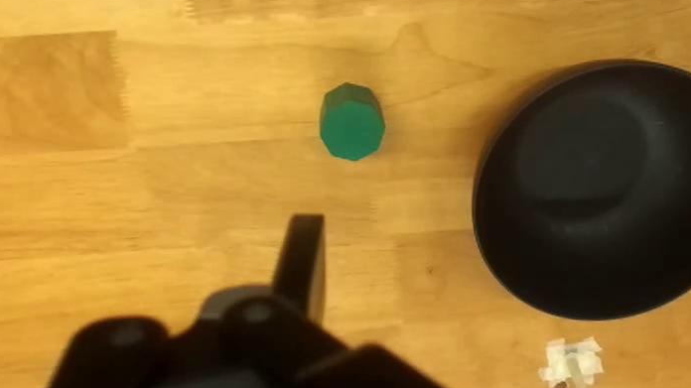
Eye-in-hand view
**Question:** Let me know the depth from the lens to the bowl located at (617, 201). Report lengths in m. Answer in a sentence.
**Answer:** Seen from the camera, the bowl located at (617, 201) lies at a depth of 0.502 m.

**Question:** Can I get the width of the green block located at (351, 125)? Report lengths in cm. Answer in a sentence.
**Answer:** Side to side, the width of the green block located at (351, 125) is about 3.8 cm.

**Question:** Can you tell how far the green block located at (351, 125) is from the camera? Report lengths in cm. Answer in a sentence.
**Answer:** The distance between the lens and the green block located at (351, 125) is 43.2 cm.

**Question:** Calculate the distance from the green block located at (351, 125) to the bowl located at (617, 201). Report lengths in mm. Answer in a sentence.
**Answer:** Measured in 3D, the distance from the green block located at (351, 125) to the bowl located at (617, 201) is 199 mm.

